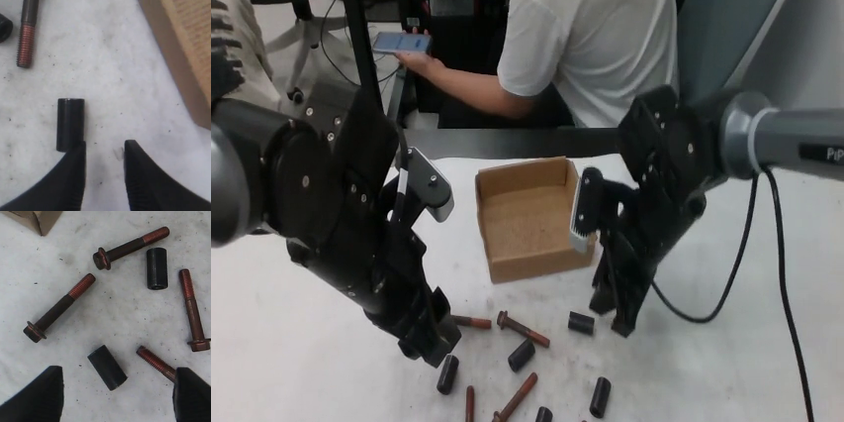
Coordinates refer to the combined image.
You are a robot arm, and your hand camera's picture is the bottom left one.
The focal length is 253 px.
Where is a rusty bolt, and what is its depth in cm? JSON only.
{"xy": [155, 361], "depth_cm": 21.1}
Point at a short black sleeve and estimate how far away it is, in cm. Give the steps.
Position in the image: (107, 367)
Edges: (95, 350), (119, 385)
Apparent size = sqrt((119 - 95)^2 + (385 - 350)^2) = 42 px
Actual size: about 3.4 cm
Distance = focal length * actual size / apparent size = 253 * 3.4 / 42 = 20.5 cm
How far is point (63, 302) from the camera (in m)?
0.21
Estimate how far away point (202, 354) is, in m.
0.22
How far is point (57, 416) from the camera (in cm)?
10.9
